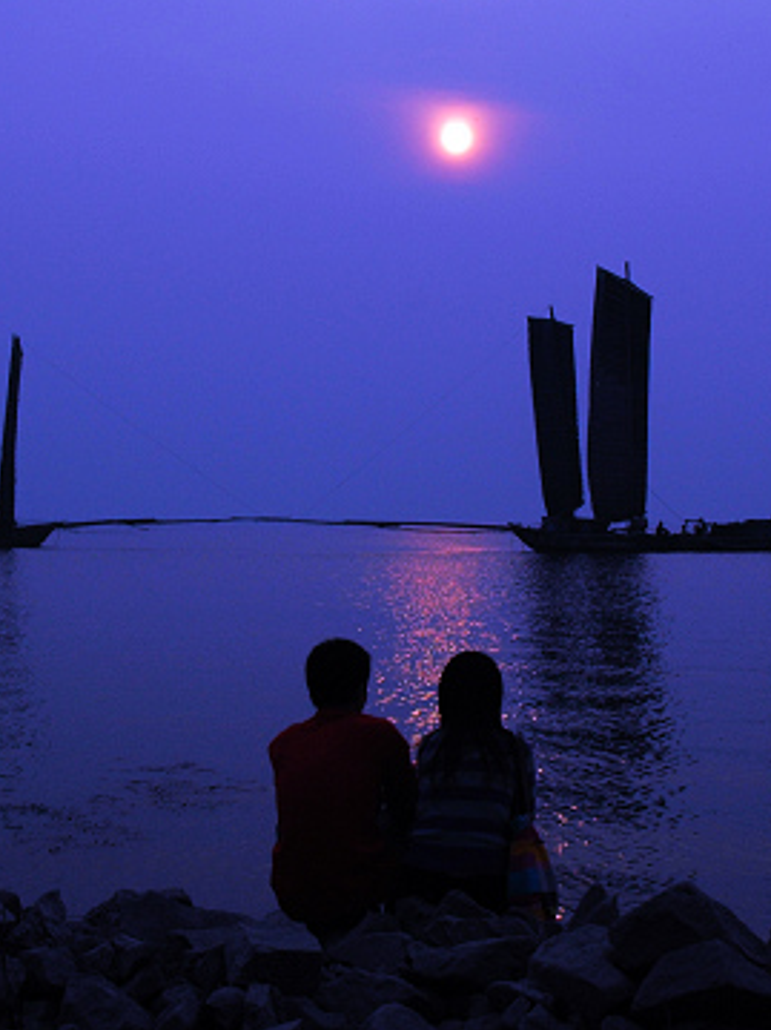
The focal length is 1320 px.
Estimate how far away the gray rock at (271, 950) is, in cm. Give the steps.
Edges: (230, 955), (324, 955)
Actual size ≈ 29.7 cm
Apparent size = 324 − 230 = 94 px
Depth = focal length × actual size ÷ apparent size = 1320 × 29.7 ÷ 94 = 417.1 cm
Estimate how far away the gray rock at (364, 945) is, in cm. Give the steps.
Edges: (326, 946), (412, 946)
Actual size ≈ 29.6 cm
Apparent size = 412 − 326 = 86 px
Depth = focal length × actual size ÷ apparent size = 1320 × 29.6 ÷ 86 = 454.3 cm
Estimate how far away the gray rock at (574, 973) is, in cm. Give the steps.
Edges: (554, 935), (599, 1019)
Actual size ≈ 27.2 cm
Apparent size = √((599 − 554)² + (1019 − 935)²) = 95 px
Depth = focal length × actual size ÷ apparent size = 1320 × 27.2 ÷ 95 = 377.9 cm
